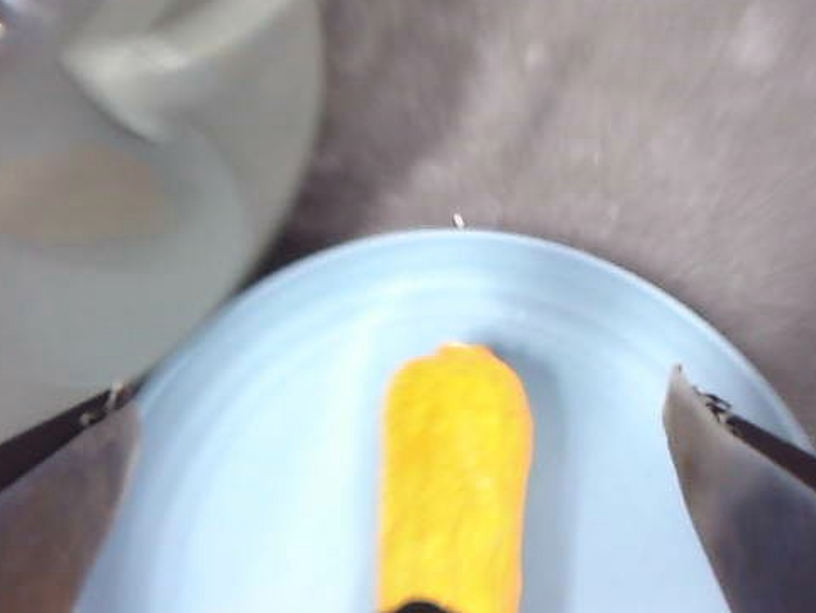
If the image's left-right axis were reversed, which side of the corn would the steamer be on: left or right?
Right.

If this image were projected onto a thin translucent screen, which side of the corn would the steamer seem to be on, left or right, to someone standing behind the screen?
Right.

